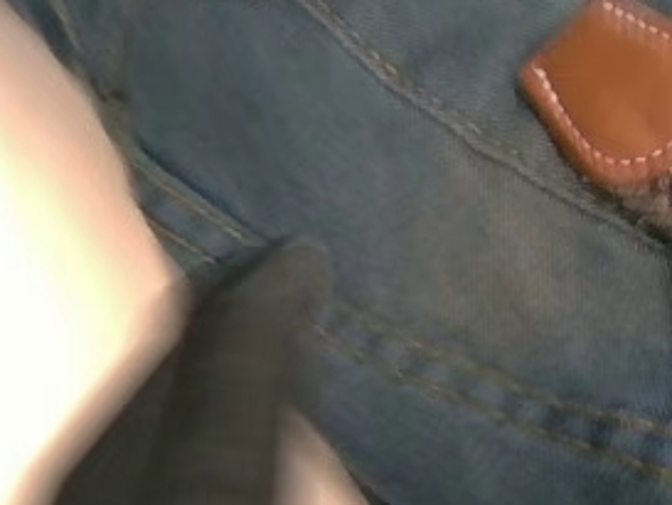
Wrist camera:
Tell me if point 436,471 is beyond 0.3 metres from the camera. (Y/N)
N
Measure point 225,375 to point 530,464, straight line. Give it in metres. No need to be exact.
0.08 metres
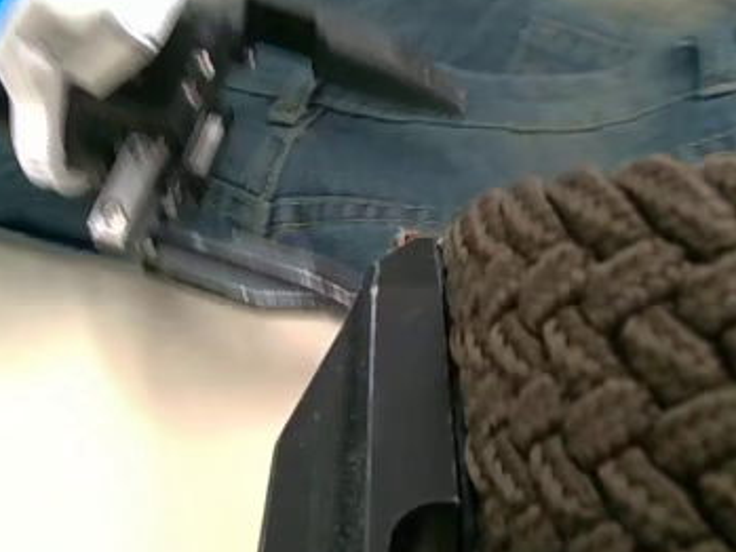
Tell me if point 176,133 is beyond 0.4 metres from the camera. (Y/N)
N
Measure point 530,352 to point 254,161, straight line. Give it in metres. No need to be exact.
0.26 metres
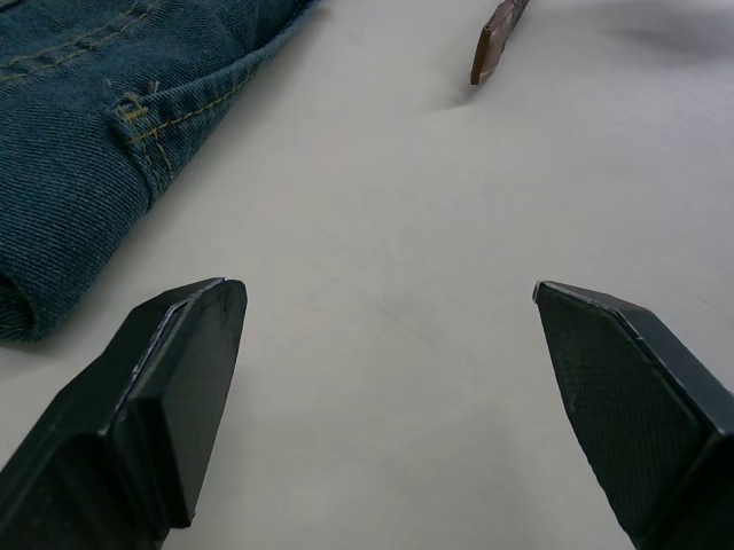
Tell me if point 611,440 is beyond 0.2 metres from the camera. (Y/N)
N
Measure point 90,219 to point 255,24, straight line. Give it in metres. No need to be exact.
0.12 metres
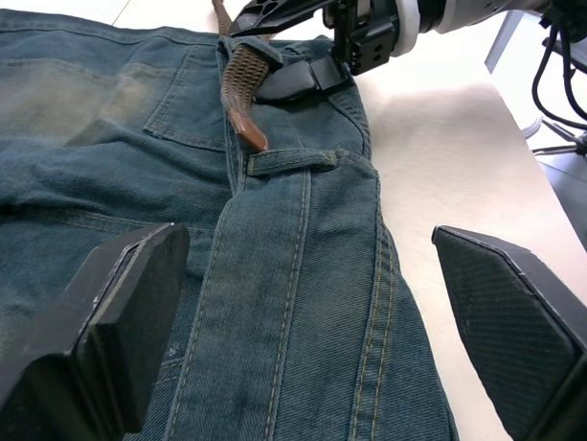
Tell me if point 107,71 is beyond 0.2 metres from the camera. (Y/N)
Y
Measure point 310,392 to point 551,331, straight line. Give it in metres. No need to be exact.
0.11 metres
